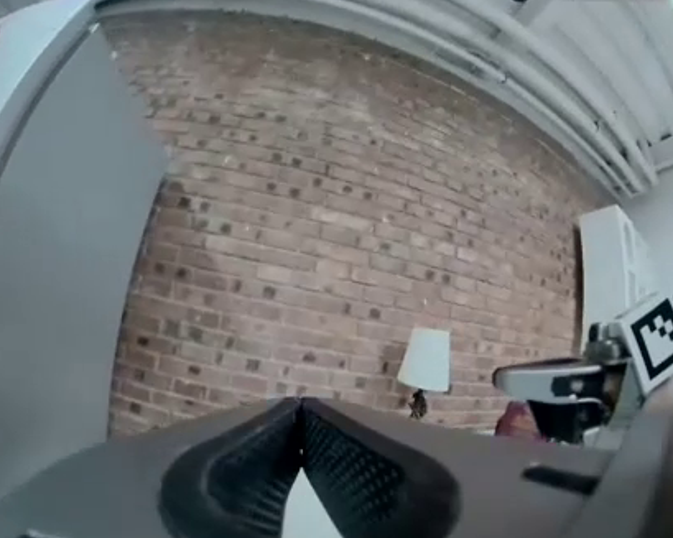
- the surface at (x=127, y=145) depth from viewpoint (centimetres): 42.3
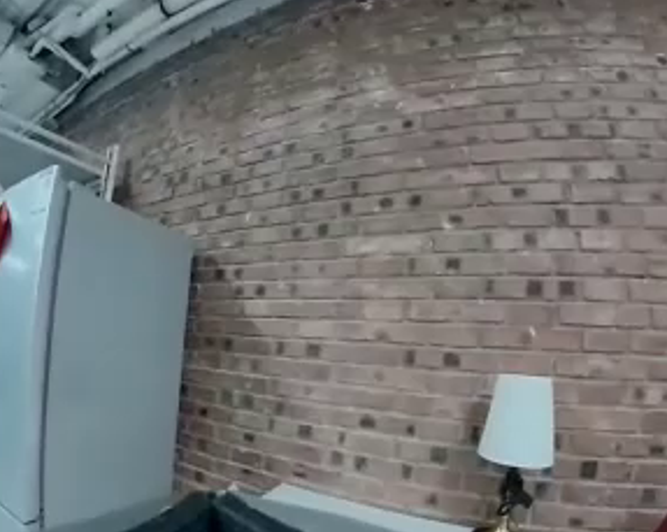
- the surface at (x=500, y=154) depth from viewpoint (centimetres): 95.0
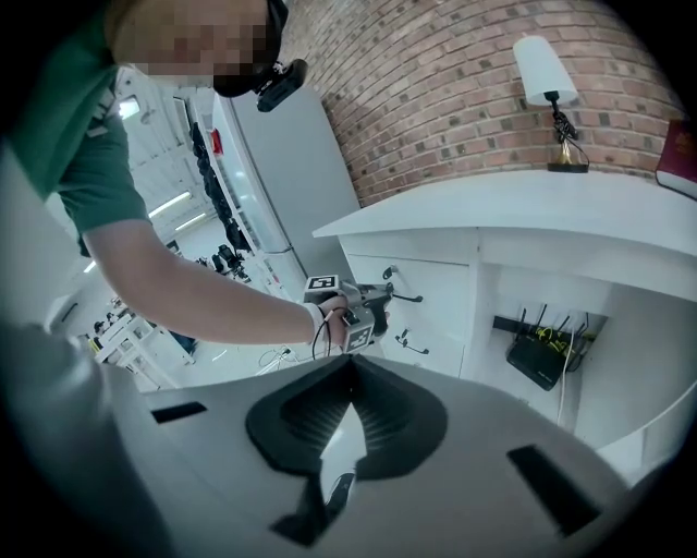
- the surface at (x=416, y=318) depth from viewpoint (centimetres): 36.3
